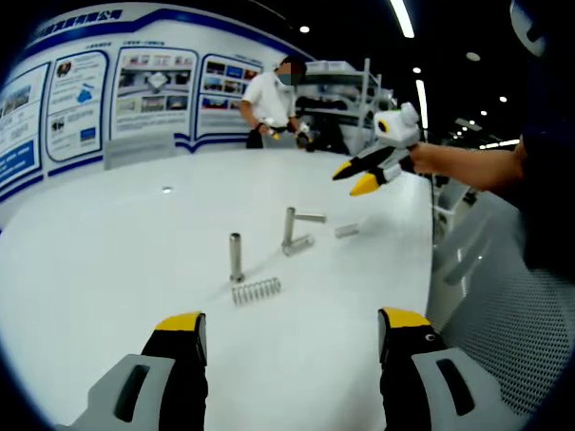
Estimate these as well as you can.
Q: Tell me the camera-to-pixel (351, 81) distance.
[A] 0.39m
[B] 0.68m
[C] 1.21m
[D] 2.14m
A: D
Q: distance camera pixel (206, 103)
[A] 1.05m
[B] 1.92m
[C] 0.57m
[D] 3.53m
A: B
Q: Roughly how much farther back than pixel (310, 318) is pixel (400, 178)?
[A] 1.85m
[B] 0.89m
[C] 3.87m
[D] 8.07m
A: B
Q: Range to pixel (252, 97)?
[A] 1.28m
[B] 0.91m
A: A
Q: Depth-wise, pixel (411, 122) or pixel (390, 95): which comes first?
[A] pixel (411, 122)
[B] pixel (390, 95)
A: A
